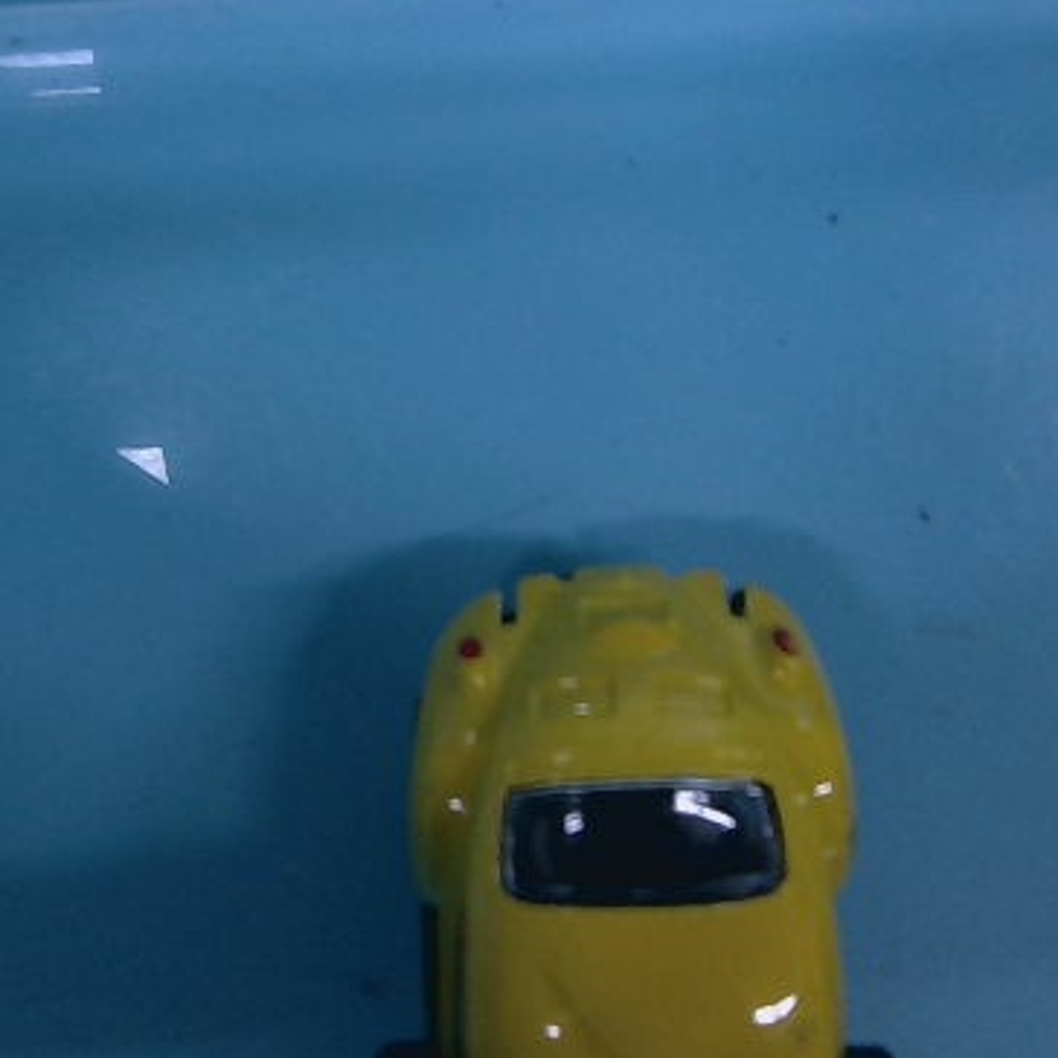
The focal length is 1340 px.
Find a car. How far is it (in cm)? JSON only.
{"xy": [632, 745], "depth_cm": 12.8}
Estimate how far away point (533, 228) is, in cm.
16.9
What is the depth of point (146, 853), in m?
0.173
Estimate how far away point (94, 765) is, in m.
0.172
